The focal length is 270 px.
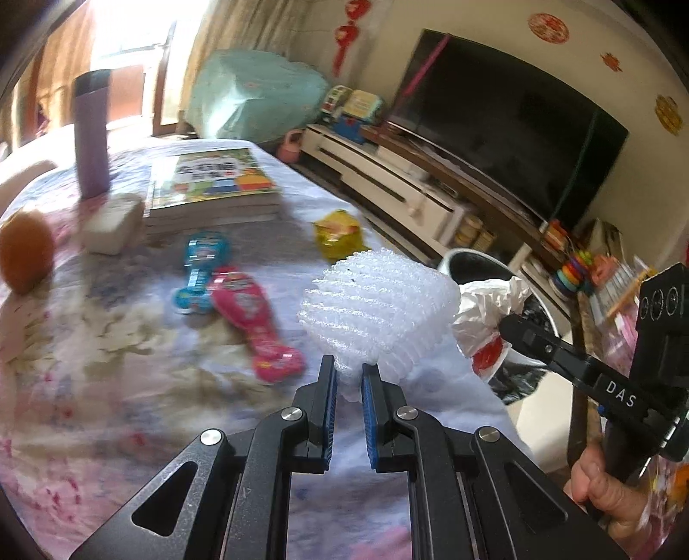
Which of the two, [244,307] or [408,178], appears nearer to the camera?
[244,307]

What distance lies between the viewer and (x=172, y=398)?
0.454ft

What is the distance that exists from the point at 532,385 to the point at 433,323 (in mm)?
200

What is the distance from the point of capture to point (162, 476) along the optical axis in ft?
0.15

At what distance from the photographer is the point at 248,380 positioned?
0.17 m

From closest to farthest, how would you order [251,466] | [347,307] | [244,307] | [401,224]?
[251,466]
[347,307]
[244,307]
[401,224]

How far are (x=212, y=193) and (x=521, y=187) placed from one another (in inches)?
50.79

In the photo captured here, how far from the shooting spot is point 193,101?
1.44m

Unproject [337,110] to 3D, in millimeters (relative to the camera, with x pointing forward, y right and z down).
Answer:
(1447, -58, -1197)

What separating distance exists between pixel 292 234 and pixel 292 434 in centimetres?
25.4

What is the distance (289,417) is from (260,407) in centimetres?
9.3

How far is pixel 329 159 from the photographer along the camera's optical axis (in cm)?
150.3

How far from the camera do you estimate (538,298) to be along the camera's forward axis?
1.079ft

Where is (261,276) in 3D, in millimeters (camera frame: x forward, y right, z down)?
(238, -79, -16)

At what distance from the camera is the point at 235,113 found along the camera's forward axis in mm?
1236

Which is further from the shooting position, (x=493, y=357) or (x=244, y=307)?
(x=244, y=307)

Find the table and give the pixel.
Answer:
[108,345]

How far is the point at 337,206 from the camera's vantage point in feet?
1.22
